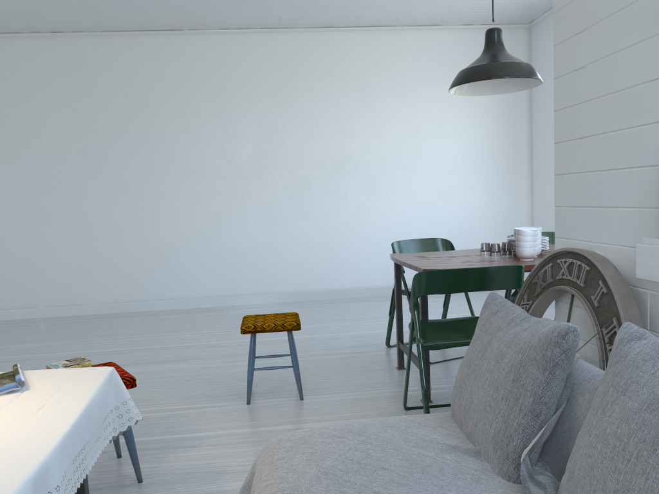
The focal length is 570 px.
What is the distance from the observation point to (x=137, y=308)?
772 cm

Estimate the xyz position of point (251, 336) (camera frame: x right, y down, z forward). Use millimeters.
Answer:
(-540, 553, 3976)

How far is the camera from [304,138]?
25.4 ft

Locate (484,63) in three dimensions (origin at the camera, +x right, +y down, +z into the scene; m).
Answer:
(1.05, -1.32, 3.88)

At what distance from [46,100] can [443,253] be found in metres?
5.72

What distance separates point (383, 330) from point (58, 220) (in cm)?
459

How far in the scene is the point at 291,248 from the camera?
25.8ft

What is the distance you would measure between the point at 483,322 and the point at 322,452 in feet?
2.50

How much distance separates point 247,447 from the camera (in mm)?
3275

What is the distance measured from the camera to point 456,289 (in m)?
3.12

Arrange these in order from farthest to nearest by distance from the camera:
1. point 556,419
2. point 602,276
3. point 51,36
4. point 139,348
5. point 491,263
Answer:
point 51,36
point 139,348
point 491,263
point 602,276
point 556,419

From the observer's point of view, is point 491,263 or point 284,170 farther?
point 284,170

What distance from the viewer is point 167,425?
3657mm

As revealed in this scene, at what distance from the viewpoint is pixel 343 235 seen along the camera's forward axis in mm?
7930

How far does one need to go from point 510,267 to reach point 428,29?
563cm

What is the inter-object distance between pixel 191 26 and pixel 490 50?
15.3 feet

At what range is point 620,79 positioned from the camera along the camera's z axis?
2.17 m

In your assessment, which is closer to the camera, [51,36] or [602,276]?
[602,276]

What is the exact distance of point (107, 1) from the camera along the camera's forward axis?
6288 mm

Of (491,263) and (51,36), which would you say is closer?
(491,263)

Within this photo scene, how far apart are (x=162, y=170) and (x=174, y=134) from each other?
1.65 feet

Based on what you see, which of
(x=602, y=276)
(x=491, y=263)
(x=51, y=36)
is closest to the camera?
(x=602, y=276)

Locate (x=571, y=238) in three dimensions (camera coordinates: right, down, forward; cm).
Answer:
(110, -8, 259)
